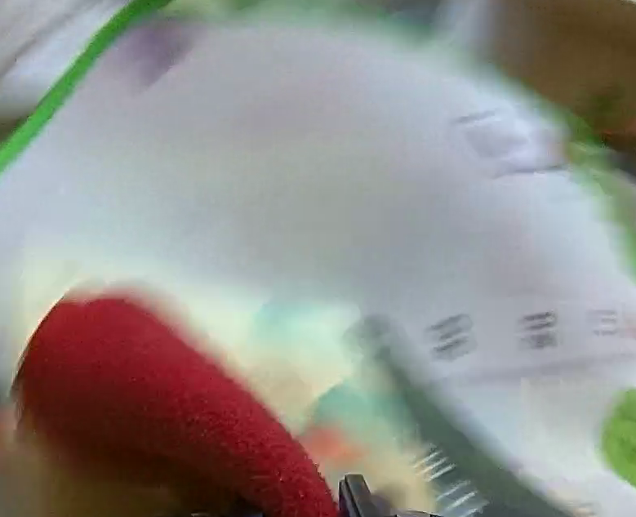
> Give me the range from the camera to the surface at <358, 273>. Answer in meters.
0.477 meters
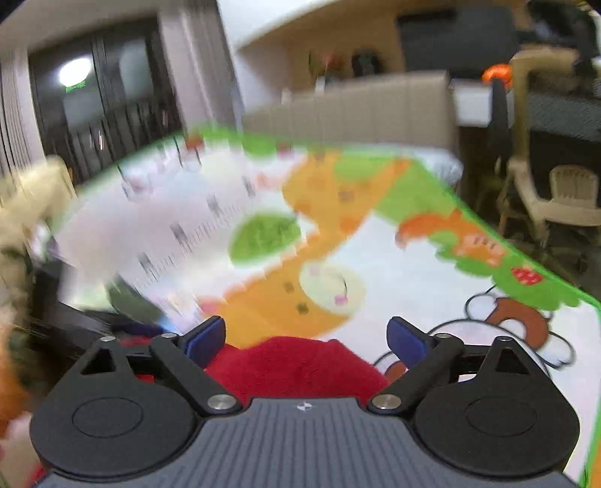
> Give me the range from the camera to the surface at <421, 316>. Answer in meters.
0.319 meters
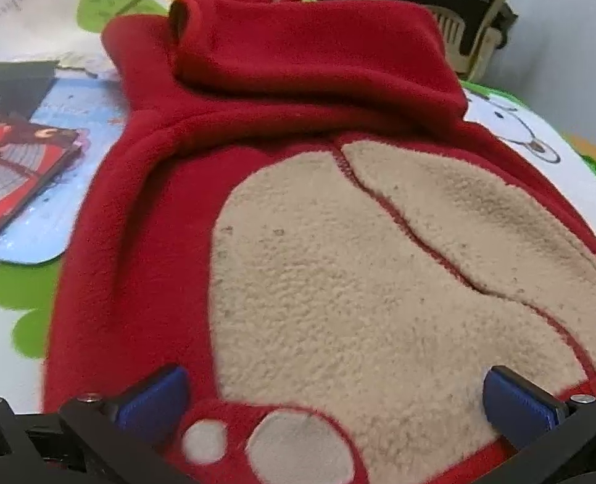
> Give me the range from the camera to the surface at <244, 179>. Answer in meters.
0.243 meters
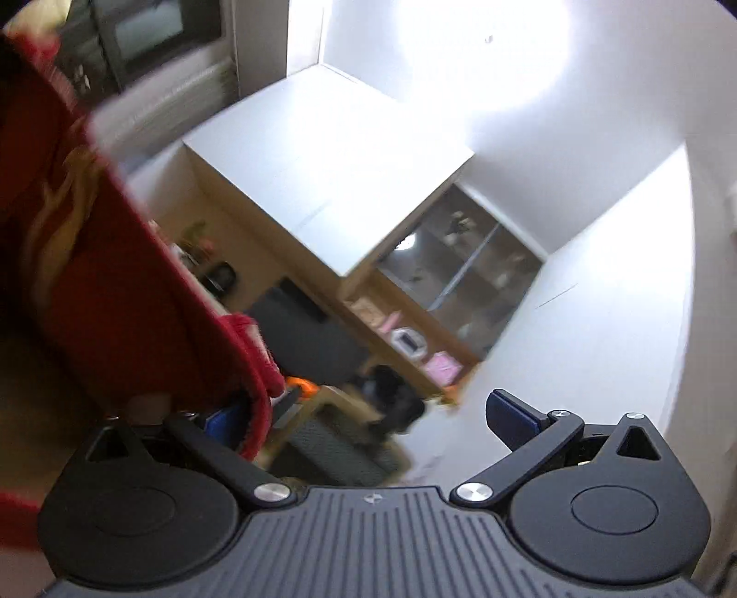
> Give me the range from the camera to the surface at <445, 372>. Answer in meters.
2.029 meters
